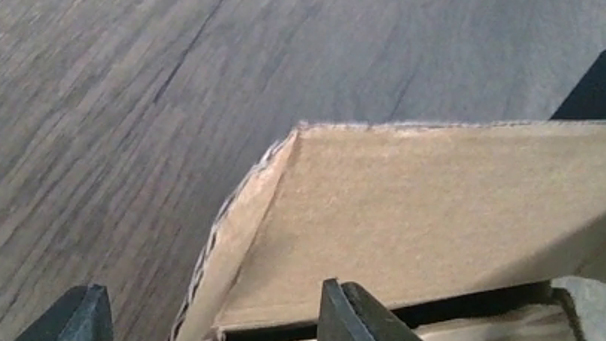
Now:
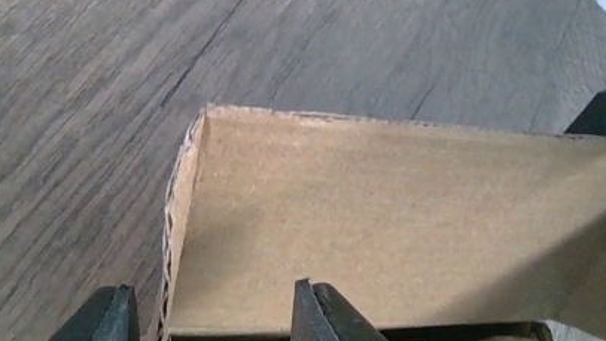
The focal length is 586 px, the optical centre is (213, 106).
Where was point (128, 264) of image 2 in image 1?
[133, 263]
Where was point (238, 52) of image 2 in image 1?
[227, 46]
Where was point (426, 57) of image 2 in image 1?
[405, 47]
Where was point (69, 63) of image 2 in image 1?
[57, 61]
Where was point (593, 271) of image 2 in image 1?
out of view
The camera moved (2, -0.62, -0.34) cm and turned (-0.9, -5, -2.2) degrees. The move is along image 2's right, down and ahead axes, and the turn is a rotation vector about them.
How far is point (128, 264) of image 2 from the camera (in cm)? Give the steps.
Same point in image 1: (133, 263)
Lens distortion: small
With the camera's turn undone = (133, 263) rotated by (0.9, 5, 2.2) degrees = (179, 250)
Disparity in x = 179 - 128 = 51 px
Pixels from centre = 179 - 213 = -34 px
Depth = (focal length · move right - pixels from centre · move ahead) / disparity = (586 · 2 - (-34) · (-0.34)) / 51 = (1172 - 11.56) / 51 = 1160.44 / 51 = 22.8 cm
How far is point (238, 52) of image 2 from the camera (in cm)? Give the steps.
Same point in image 1: (227, 46)
Lens distortion: small
With the camera's turn undone = (227, 46) rotated by (0.9, 5, 2.2) degrees = (281, 38)
Disparity in x = 281 - 238 = 43 px
Pixels from centre = 281 - 213 = 68 px
Depth = (focal length · move right - pixels from centre · move ahead) / disparity = (586 · 2 - 68 · (-0.34)) / 43 = (1172 - (-23.12)) / 43 = 1195.12 / 43 = 27.8 cm
